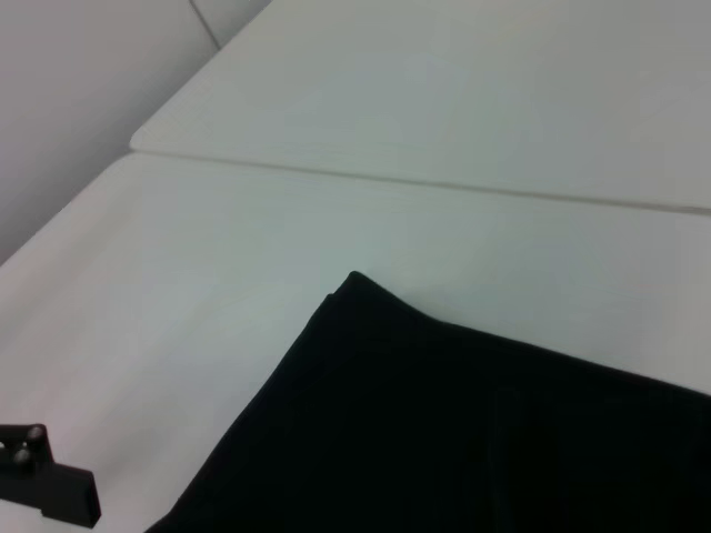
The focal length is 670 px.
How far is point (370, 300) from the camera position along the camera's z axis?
0.382 m

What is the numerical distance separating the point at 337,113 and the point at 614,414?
1.177ft

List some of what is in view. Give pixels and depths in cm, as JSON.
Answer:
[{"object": "shirt", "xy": [467, 434], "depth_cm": 29.9}]

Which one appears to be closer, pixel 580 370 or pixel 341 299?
pixel 580 370

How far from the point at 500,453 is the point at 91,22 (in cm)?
62.0

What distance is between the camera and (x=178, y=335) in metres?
0.439

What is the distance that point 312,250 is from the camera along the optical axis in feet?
1.454

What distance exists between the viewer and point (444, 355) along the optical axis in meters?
0.334

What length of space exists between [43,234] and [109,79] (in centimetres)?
19.2

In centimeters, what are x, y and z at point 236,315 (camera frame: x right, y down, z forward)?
(-8.0, 3.0, 42.8)

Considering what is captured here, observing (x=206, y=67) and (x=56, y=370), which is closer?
(x=56, y=370)

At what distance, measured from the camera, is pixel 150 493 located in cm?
35.6

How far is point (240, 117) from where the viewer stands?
2.071ft

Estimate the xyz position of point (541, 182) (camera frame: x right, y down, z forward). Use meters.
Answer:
(0.105, -0.050, 0.396)

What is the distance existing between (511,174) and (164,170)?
0.345 meters

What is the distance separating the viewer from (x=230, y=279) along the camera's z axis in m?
0.459

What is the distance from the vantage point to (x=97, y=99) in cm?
71.5

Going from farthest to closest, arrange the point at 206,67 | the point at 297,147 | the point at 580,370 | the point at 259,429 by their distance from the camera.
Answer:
the point at 206,67, the point at 297,147, the point at 259,429, the point at 580,370
